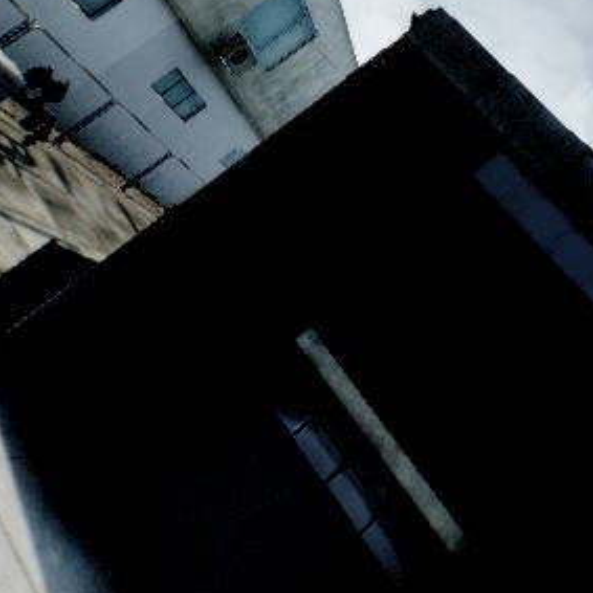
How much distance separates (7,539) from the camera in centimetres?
726

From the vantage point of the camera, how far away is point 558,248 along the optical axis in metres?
6.10

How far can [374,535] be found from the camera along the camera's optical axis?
7.92m

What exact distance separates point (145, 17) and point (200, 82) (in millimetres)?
4042

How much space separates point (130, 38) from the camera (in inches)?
753

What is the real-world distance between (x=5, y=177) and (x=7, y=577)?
9104 millimetres

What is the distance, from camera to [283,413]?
330 inches

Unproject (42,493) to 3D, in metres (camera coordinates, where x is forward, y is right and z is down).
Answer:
(8.23, -2.62, 1.97)

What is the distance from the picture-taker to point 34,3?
53.9 feet

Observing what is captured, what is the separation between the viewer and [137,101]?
71.0 ft

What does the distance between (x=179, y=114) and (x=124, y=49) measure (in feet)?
14.7

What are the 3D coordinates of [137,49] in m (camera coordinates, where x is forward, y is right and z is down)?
(19.65, -4.63, -7.41)

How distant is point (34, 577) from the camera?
7.26 meters

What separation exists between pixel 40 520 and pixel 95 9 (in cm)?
1426

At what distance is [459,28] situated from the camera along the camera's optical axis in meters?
8.10

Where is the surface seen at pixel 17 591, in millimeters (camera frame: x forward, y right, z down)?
(6944, -2351, 2464)
